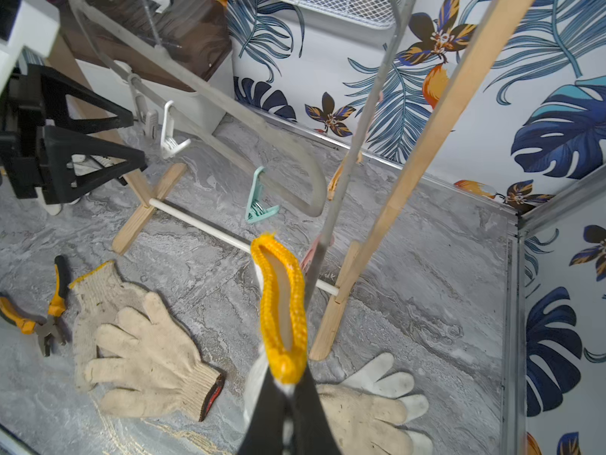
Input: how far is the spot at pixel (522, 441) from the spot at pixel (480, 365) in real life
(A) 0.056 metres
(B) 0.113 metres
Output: (B) 0.113 metres
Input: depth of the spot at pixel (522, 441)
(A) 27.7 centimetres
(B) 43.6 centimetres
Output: (B) 43.6 centimetres
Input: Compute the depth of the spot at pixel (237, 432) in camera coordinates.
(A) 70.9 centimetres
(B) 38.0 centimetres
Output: (B) 38.0 centimetres
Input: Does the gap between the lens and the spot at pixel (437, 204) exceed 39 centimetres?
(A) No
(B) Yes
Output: (B) Yes
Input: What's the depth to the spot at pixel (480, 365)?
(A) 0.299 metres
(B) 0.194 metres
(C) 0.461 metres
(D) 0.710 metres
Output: (C) 0.461 metres
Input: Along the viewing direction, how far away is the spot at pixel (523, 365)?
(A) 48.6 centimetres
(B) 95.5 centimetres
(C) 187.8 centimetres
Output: (A) 48.6 centimetres
